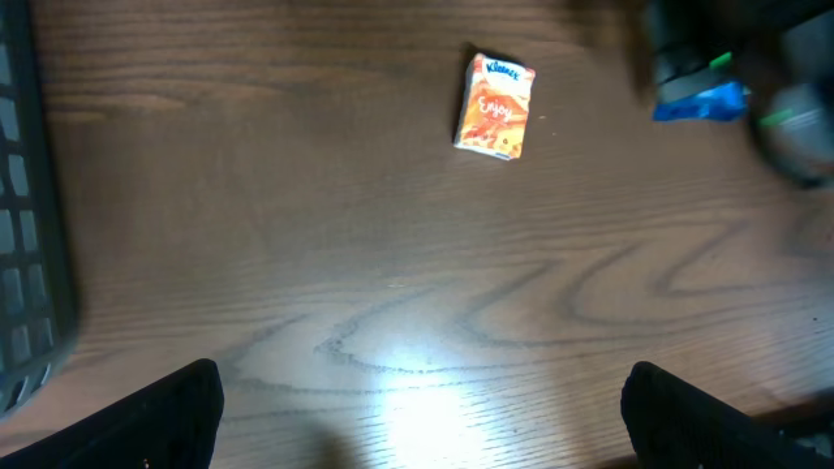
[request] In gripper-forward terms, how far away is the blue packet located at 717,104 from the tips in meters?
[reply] 0.243
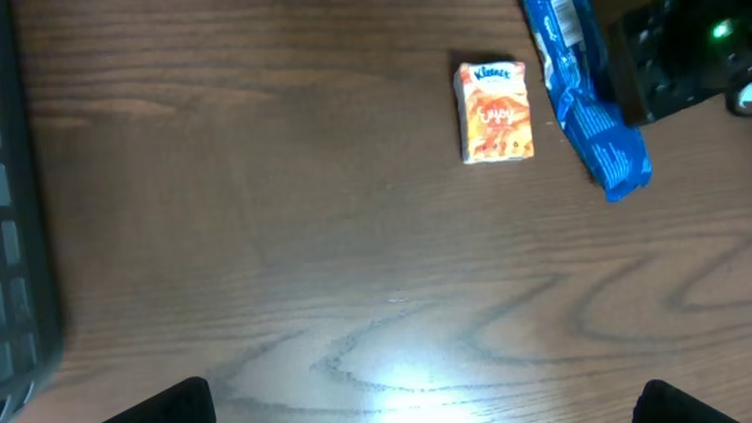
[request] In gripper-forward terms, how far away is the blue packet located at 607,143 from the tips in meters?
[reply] 0.284
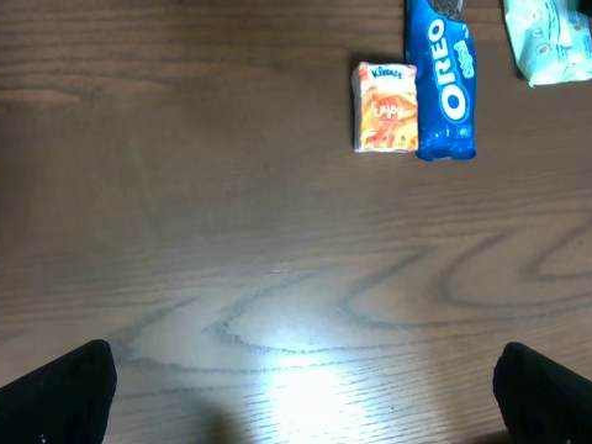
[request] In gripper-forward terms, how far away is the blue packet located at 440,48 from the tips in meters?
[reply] 0.299
